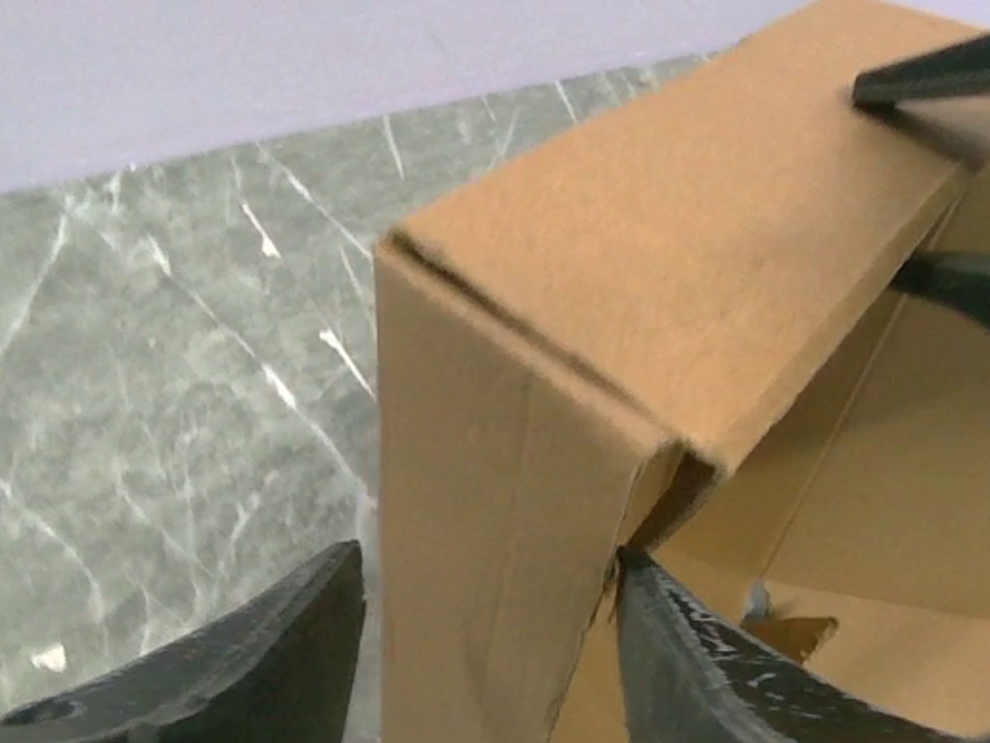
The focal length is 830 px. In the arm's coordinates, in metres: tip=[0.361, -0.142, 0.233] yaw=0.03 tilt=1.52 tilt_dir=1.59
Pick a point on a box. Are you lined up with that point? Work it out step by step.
Box: at (675, 387)
Where the gripper would land, going straight down: (488, 561)
Error right in the image ≈ 0.019 m
Error up in the image ≈ 0.005 m
Image right, in the arm's axes = (cos(yaw), sin(yaw)) = (cos(0.03), sin(0.03)) = (1.000, 0.030)
Image up, in the arm's axes = (-sin(yaw), cos(yaw)) = (-0.030, 1.000)
Move = error right * image right + error up * image up = 0.019 * (1.000, 0.030) + 0.005 * (-0.030, 1.000) = (0.019, 0.006) m
New position = tip + move = (0.361, -0.142) + (0.019, 0.006) = (0.380, -0.136) m
Length of the move = sqrt(0.019^2 + 0.006^2) = 0.01992 m
Lined up (within 0.02 m)? 0.01992 < 0.02, so yes
